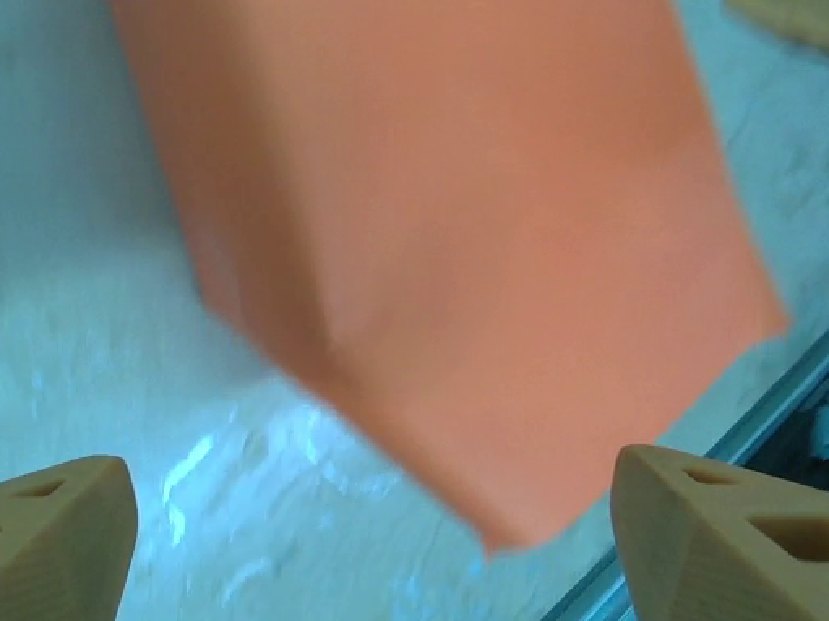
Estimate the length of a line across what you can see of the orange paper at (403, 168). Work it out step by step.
Actual size ≈ 15.7 cm
Endpoints: (188, 241), (693, 72)
Apparent size = sqrt((693 - 188)^2 + (241 - 72)^2) = 533 px
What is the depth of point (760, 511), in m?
0.07
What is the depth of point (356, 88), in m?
0.13
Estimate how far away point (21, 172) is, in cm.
16.1
